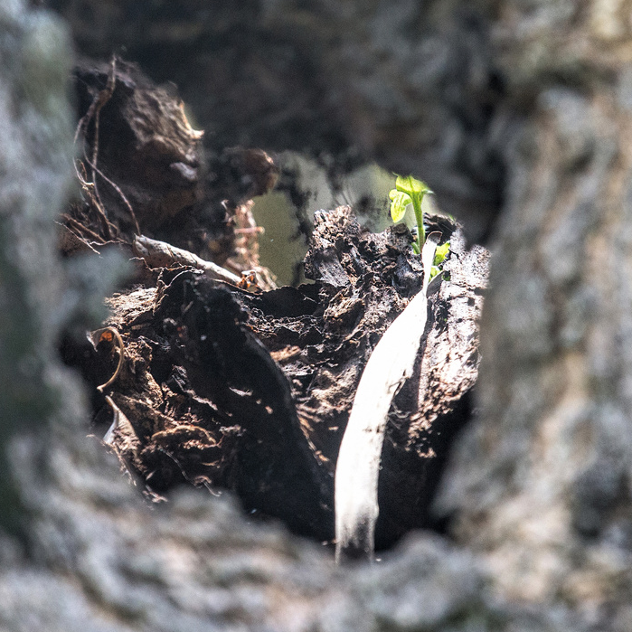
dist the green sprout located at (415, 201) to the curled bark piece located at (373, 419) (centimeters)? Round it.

distance from the green sprout located at (415, 201) to the curled bark piece located at (373, 419) is roughly 11 cm

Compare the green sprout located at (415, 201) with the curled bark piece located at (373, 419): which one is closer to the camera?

From the camera's viewpoint, the closer of the green sprout located at (415, 201) and the curled bark piece located at (373, 419) is the curled bark piece.

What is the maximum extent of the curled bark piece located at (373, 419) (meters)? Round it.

The span of the curled bark piece located at (373, 419) along its longest direction is 0.09 m.

